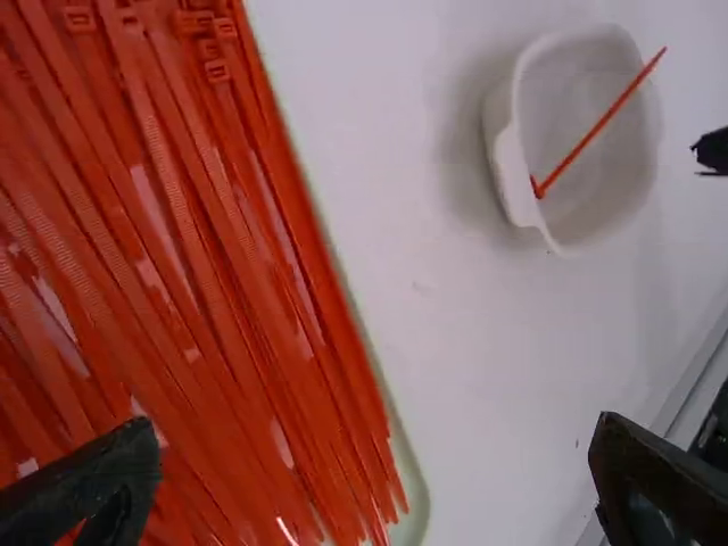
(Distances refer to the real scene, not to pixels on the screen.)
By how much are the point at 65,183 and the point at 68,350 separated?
57 millimetres

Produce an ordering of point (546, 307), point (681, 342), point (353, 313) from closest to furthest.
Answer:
point (353, 313) → point (546, 307) → point (681, 342)

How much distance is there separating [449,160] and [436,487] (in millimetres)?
209

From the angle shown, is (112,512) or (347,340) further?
(347,340)

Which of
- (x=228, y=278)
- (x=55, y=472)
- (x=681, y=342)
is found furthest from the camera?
(x=681, y=342)

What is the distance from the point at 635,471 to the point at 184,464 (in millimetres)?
162

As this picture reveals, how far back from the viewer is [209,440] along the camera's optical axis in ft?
0.599

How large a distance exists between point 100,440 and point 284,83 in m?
0.183

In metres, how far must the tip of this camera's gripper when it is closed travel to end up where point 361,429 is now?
0.148

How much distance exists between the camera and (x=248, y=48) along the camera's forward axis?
0.187m

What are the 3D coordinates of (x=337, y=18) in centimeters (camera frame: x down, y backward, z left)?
(-13.6, -23.1, 1.9)

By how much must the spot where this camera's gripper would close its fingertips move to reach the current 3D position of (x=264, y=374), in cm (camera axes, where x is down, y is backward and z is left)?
(0.9, -10.4, 4.9)

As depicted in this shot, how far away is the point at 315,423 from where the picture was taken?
0.215 meters

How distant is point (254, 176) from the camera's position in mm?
193

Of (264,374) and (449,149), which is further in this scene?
(449,149)

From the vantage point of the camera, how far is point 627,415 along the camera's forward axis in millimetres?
444

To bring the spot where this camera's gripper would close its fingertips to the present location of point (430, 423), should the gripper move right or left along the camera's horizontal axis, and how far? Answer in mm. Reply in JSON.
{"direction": "right", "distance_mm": 35}

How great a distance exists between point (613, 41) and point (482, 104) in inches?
5.23

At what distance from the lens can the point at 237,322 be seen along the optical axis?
190 mm

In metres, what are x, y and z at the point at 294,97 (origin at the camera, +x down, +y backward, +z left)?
(-0.088, -0.217, 0.039)

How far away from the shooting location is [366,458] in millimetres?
238

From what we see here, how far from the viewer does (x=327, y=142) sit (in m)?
0.229

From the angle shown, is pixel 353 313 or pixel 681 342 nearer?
pixel 353 313

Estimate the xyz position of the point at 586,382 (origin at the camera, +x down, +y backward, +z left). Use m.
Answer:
(0.094, -0.395, -0.190)

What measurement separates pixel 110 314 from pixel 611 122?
40.2cm

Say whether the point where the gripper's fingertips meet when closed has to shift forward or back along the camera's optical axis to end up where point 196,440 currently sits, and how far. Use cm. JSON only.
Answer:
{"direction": "forward", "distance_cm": 8.4}

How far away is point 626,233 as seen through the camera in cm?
43.7
